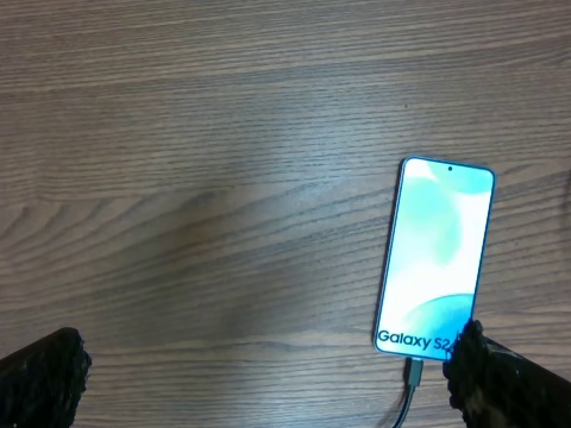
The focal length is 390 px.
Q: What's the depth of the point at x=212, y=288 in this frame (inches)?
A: Its depth is about 12.1 inches.
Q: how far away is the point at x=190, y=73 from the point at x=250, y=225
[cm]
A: Best guess: 12.8 centimeters.
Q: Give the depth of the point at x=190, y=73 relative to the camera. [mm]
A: Close to 301 millimeters.
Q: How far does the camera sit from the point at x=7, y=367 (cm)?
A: I'd say 6.9 centimeters.
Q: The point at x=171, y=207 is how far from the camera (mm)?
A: Somewhere near 304 millimeters.
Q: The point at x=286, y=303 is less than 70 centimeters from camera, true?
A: yes
